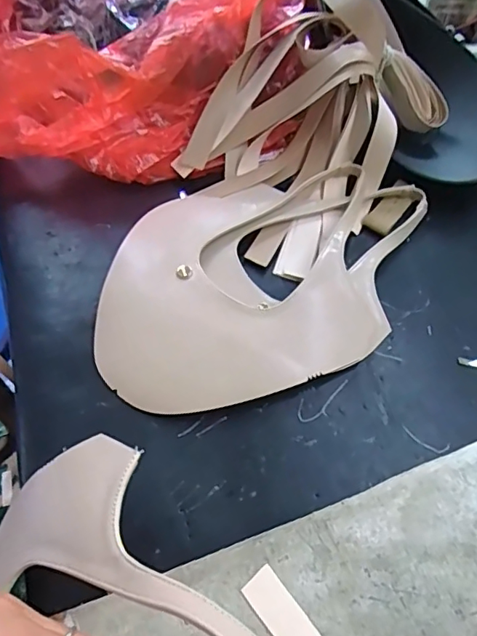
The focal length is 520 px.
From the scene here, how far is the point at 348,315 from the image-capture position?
0.345 meters

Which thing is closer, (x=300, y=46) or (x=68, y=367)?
(x=68, y=367)

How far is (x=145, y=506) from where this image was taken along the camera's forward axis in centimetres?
28.3

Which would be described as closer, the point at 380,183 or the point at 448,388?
the point at 448,388

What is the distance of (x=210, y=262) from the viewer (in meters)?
0.363

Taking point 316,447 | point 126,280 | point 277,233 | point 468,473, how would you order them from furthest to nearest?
point 277,233 → point 126,280 → point 316,447 → point 468,473

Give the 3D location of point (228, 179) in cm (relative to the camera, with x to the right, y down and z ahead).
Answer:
(-0.7, -11.0, 42.6)

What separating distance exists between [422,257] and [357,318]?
0.092 m

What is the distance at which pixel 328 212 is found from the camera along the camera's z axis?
402 millimetres

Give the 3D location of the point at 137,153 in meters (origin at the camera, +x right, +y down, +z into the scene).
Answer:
(-0.077, -0.127, 0.417)

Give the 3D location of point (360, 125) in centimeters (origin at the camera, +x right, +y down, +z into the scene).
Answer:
(9.6, -15.0, 41.5)

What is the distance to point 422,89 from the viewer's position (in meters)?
0.431

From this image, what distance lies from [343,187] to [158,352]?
0.208 meters

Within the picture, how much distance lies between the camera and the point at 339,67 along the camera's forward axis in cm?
39.3

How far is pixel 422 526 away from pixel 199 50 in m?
0.365

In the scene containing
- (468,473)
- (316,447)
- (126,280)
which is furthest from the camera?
(126,280)

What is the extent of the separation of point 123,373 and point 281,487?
0.386ft

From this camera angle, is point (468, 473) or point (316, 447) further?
point (316, 447)

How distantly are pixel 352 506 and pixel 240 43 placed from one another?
35.5 centimetres

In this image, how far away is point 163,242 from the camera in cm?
36.6

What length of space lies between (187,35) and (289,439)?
30.1 cm

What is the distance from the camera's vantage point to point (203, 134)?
0.414 m

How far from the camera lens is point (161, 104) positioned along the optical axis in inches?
16.71
